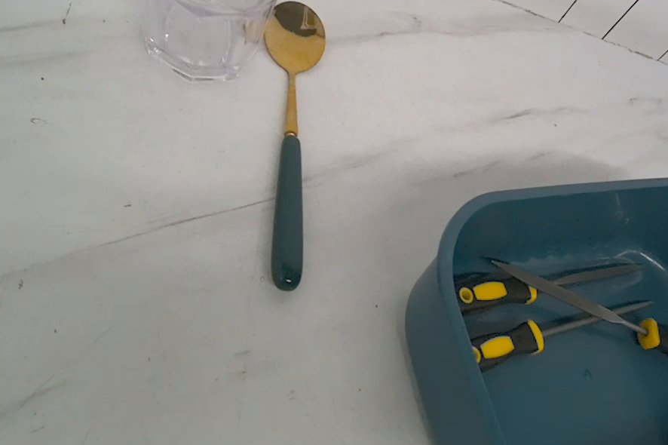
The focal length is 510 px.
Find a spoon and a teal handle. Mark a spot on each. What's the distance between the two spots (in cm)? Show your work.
Spoon: pixel (294, 28), depth ≈ 31.7 cm
Teal handle: pixel (289, 176), depth ≈ 27.2 cm
Difference across the image ≈ 8.8 cm
Depth difference = 31.7 - 27.2 = 4.5 cm
Straight-line distance = √(difference across the image² + depth difference²) = √(8.8² + 4.5²) = 9.9 cm
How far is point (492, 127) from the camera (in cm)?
37.3
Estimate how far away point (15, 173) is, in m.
0.23
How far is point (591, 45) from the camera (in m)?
0.48
